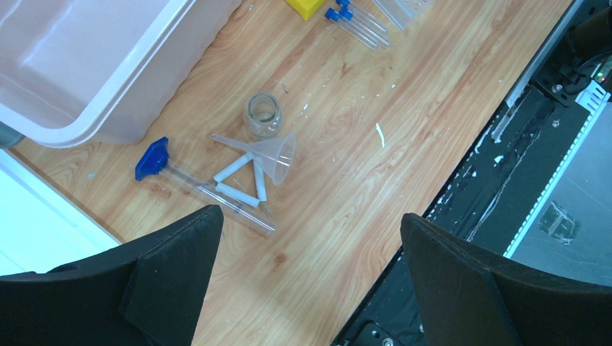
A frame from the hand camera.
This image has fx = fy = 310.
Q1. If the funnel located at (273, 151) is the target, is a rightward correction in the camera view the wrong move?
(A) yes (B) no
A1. (A)

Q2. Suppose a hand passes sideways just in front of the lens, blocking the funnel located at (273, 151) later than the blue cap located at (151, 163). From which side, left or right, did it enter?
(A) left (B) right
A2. (A)

